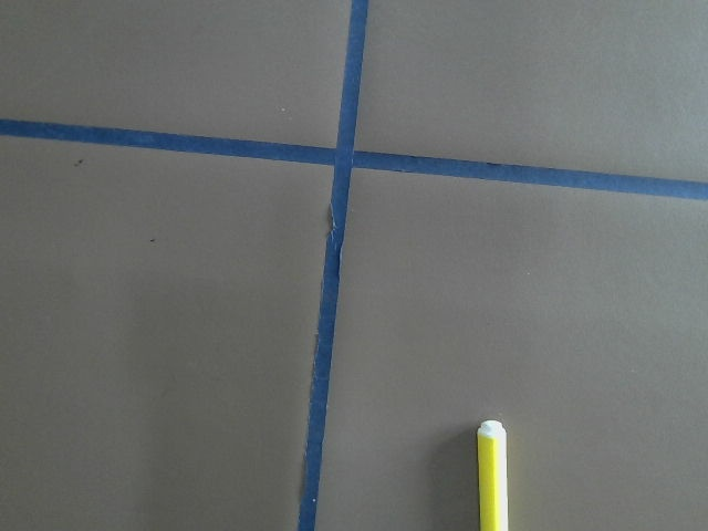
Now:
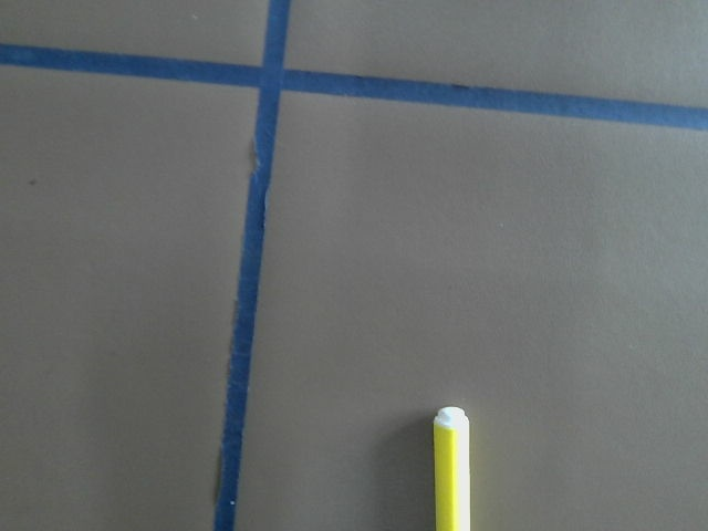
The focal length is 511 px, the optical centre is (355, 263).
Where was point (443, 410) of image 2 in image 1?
[485, 423]
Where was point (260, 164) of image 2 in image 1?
[336, 225]
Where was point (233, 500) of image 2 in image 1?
[315, 498]
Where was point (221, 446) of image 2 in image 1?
[304, 453]
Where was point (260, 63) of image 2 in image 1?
[335, 146]
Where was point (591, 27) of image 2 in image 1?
[596, 117]
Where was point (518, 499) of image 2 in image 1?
[545, 495]
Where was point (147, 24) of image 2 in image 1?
[245, 116]
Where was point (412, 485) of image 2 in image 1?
[459, 484]
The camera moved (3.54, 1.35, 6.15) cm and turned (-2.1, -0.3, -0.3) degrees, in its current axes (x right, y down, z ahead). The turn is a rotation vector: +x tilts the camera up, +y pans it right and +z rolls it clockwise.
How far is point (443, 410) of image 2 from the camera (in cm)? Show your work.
Match in image 1: (485, 423)
Lens distortion: small
Without the rotation = (485, 423) rotated by (2.1, 0.3, 0.3) degrees = (486, 404)
Parallax in x = 486 - 443 = 43 px
Pixels from centre = 486 - 355 = 131 px
Depth = (focal length × move right - pixels from centre × move ahead) / parallax = (511 × 3.54 - 131 × 6.15) / 43 = (1808.94 - 805.65) / 43 = 1003.29 / 43 = 23.3 cm
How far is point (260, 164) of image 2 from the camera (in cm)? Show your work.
Match in image 1: (336, 225)
Lens distortion: small
Without the rotation = (336, 225) rotated by (2.1, 0.3, 0.3) degrees = (339, 206)
Parallax in x = 339 - 260 = 79 px
Pixels from centre = 339 - 355 = -16 px
Depth = (focal length × move right - pixels from centre × move ahead) / parallax = (511 × 3.54 - (-16) × 6.15) / 79 = (1808.94 - (-98.4)) / 79 = 1907.34 / 79 = 24.1 cm
